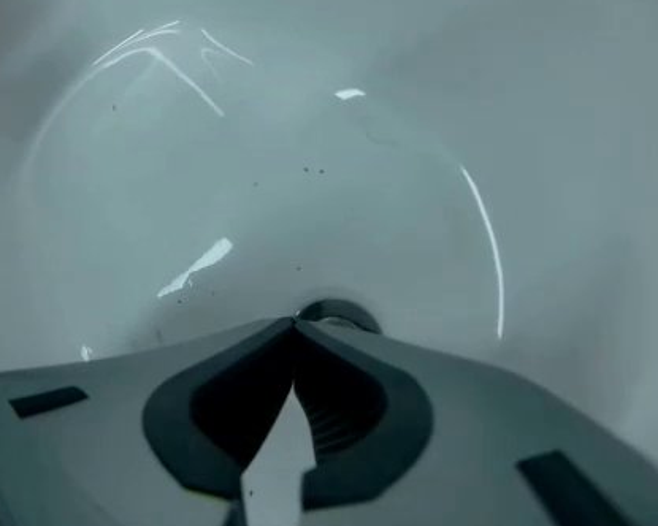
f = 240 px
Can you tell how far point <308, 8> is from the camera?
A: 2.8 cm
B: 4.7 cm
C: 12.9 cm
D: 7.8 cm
C
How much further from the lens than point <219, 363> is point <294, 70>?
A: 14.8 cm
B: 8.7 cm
B
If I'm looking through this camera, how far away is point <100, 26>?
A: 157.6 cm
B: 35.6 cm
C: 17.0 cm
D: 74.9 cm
C
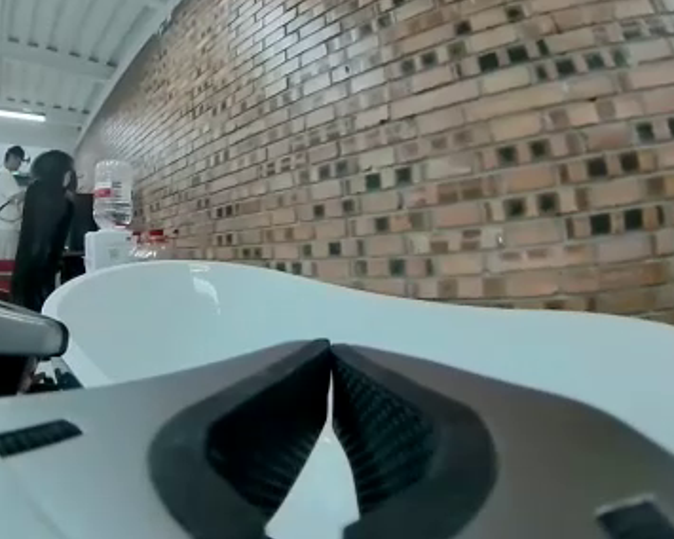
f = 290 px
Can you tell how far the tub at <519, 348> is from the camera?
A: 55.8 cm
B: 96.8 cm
A
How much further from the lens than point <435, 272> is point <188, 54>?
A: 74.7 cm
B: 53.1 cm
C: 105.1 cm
B
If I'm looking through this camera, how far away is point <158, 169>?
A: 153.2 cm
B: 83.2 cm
A
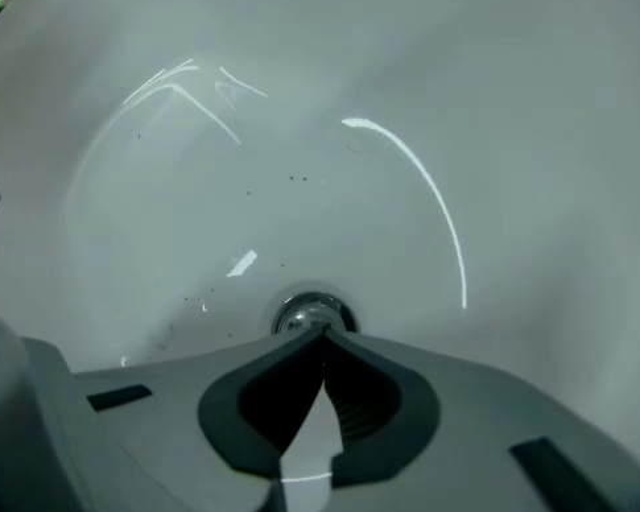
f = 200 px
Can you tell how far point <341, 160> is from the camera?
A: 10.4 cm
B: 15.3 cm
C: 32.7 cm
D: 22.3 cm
B
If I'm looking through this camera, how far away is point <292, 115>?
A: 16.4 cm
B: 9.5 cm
A
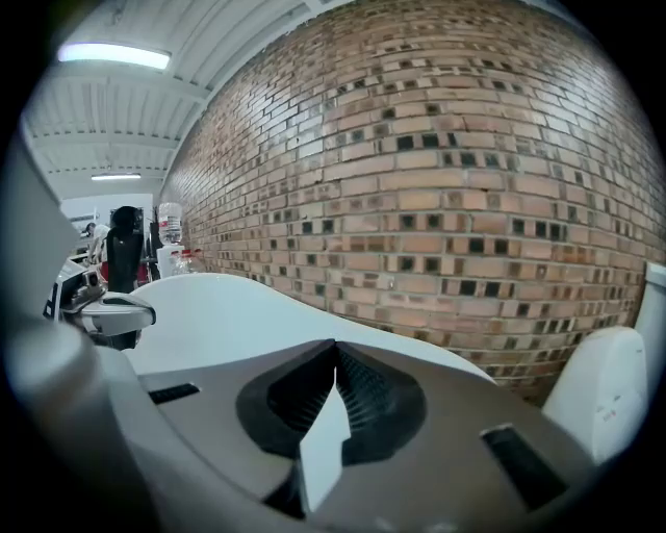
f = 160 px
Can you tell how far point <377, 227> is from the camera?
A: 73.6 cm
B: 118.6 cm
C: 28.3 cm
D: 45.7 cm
D
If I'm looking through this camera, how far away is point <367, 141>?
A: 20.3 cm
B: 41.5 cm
B
